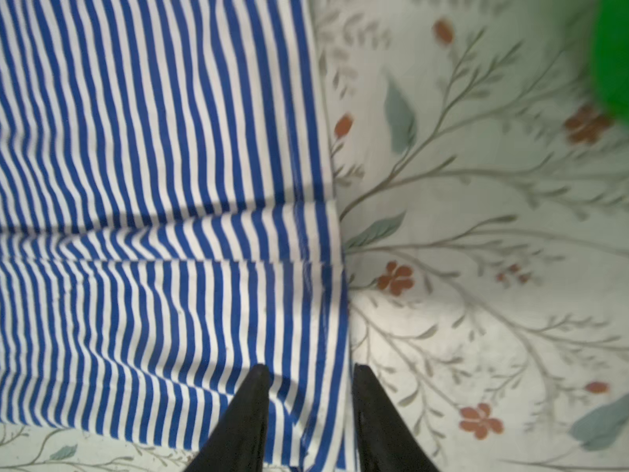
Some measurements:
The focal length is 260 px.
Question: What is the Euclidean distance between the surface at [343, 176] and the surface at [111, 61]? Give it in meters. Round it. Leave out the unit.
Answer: 0.13

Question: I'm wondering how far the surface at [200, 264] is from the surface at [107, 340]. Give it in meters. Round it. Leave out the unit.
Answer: 0.08

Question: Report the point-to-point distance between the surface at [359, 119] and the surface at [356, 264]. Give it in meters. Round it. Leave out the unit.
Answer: 0.06

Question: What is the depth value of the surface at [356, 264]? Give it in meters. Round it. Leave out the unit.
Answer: 0.13

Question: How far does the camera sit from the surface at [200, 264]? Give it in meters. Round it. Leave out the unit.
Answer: 0.14

